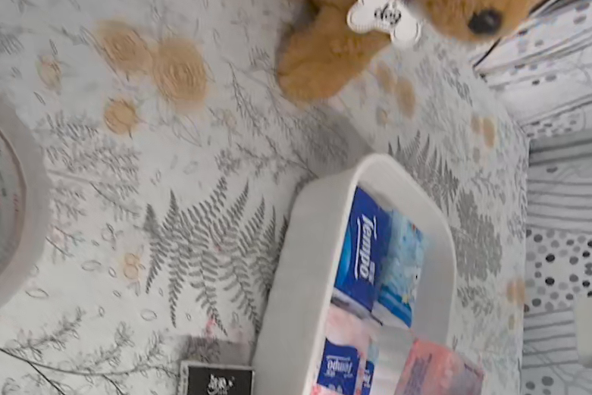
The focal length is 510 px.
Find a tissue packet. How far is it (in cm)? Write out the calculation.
Position in the image: (367, 228)
Edge pixels: (352, 304), (373, 198)
Size in the image = √((373 - 352)² + (304 - 198)²) = 108 px
Real size ≈ 7.3 cm
Distance = focal length · real size / size in the image = 510 · 7.3 / 108 = 34.5 cm
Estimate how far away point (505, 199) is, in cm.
70.9
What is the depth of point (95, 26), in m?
0.290
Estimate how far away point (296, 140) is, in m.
0.408
